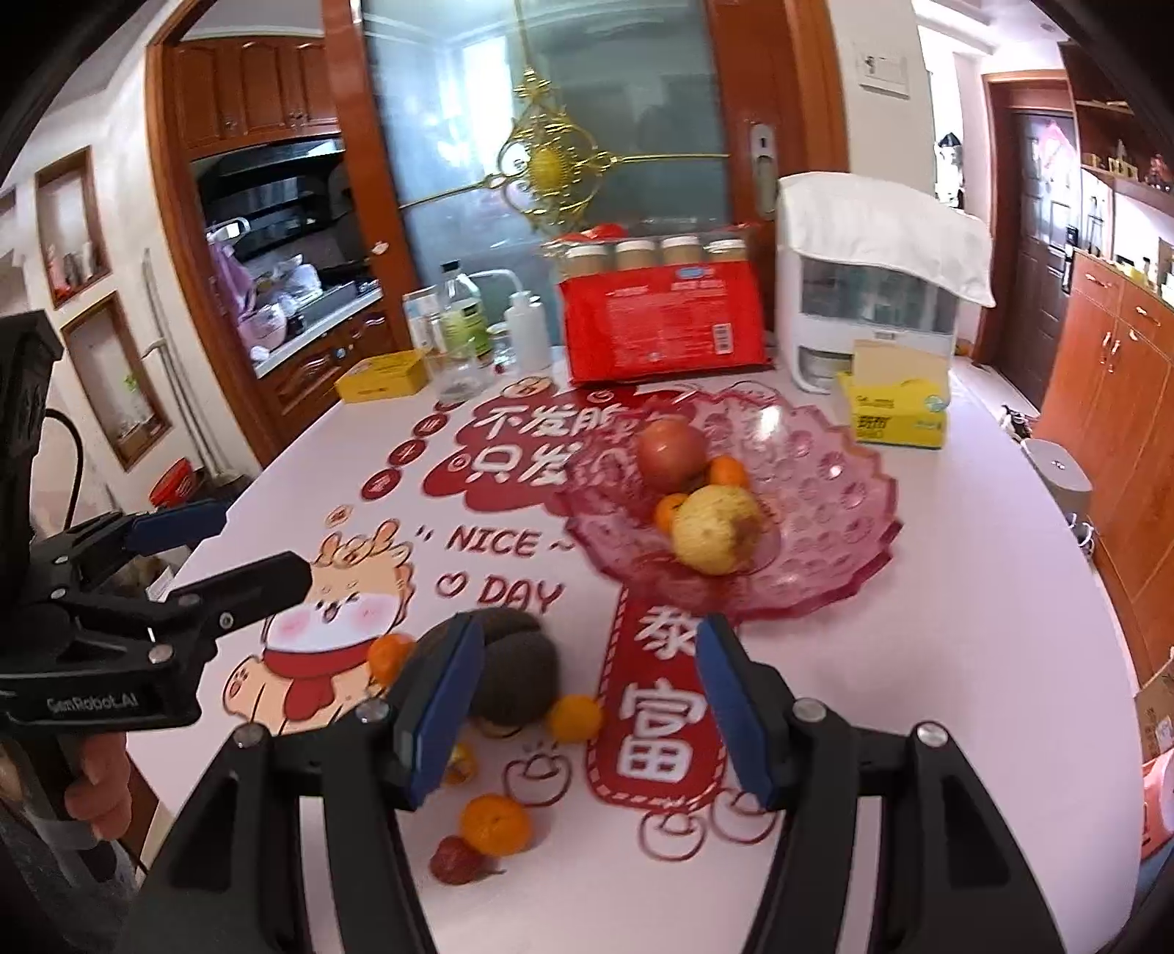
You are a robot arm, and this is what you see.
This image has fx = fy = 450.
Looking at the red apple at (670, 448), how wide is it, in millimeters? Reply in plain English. The real width of the red apple at (670, 448) is roughly 61 millimeters.
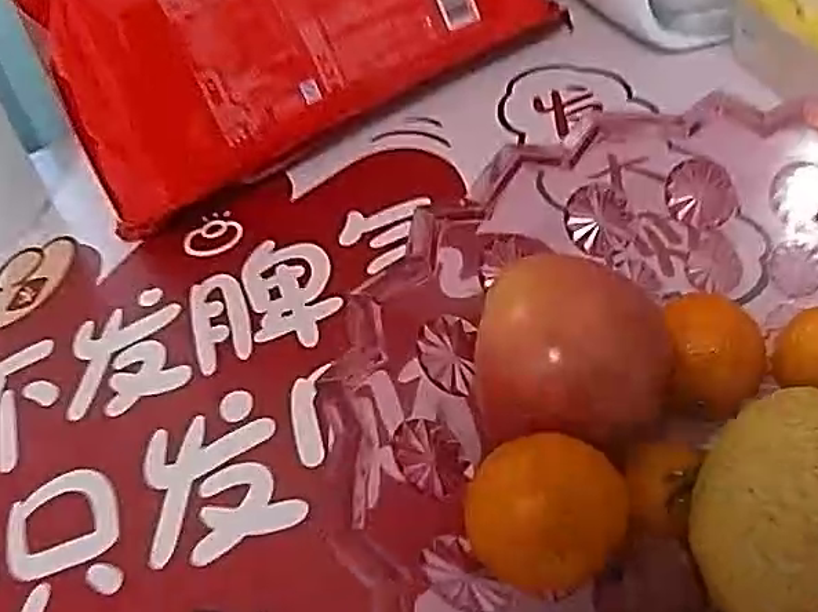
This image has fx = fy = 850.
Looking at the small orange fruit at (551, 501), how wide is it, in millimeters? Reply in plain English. The real width of the small orange fruit at (551, 501) is roughly 44 millimeters.
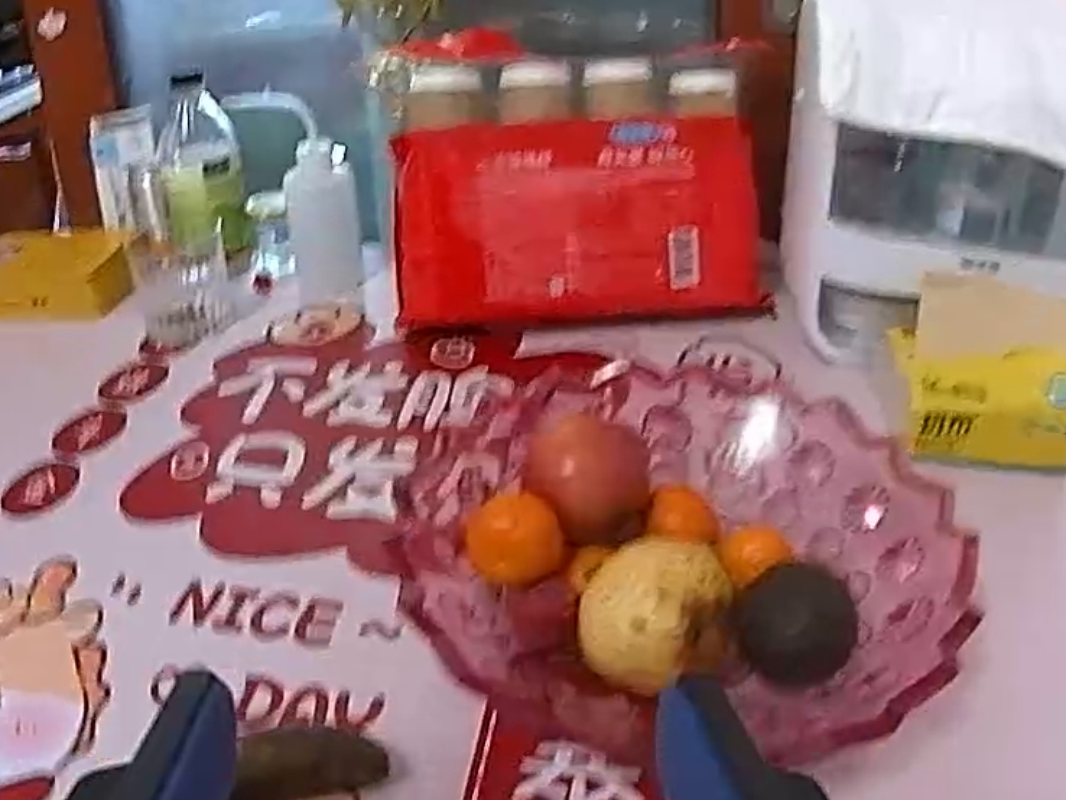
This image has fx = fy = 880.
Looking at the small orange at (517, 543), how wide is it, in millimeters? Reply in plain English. The real width of the small orange at (517, 543) is roughly 45 millimeters.
